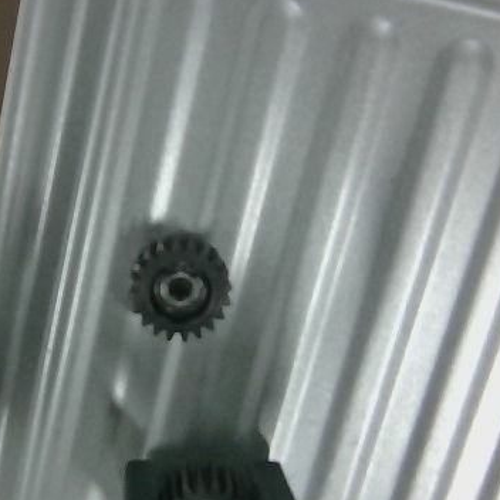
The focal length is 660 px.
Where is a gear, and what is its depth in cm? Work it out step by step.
Pixel: (178, 293)
Edges: (180, 233), (180, 335)
Size in pixels = 335 − 233 = 102 px
Actual size ≈ 2.2 cm
Depth = focal length × actual size / size in pixels = 660 × 2.2 / 102 = 14.2 cm
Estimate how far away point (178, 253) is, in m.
0.135
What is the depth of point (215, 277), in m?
0.136
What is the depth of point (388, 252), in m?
0.147
